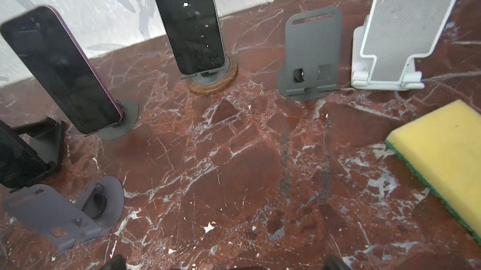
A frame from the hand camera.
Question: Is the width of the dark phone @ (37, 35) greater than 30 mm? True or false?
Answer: True.

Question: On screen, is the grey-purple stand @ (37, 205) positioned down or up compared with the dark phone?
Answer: down

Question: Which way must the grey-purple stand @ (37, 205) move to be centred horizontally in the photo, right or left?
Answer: right

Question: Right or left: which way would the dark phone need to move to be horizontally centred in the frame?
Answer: right

